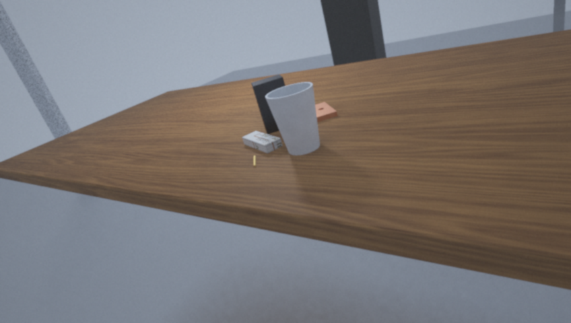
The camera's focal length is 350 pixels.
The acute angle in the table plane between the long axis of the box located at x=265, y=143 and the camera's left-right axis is 57 deg.
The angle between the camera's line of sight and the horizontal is 23 deg.
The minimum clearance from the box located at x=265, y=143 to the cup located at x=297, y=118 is 0.7 inches.
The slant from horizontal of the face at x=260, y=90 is 90 deg.
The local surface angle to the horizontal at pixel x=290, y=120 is 83 deg.
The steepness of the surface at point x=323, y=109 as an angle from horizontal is 2 deg.
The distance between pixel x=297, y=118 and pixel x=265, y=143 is 3.4 inches.
